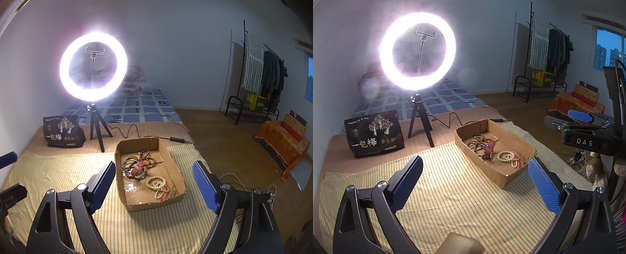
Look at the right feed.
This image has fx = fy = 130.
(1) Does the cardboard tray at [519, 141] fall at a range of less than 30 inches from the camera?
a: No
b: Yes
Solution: b
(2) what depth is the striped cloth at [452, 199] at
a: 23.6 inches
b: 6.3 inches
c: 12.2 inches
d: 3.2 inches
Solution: c
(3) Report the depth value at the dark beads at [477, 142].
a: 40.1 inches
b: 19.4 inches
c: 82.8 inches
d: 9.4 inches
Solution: b
